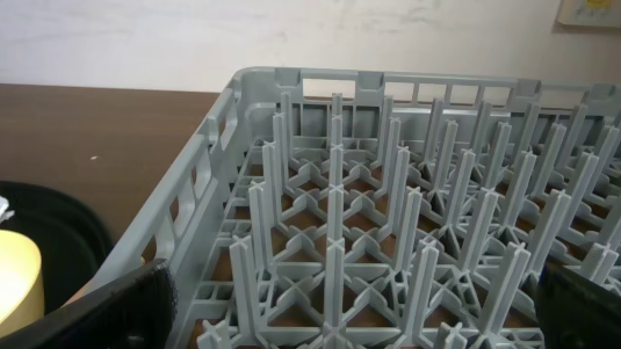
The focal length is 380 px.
> What would it take, sideways and vertically, for the arm to point at the yellow bowl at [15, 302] in m?
left 0.196, then down 0.103
> Tell me whether the jaws would still fall short of the yellow bowl once pushed 0.04 metres along their axis. Return a boolean.
true
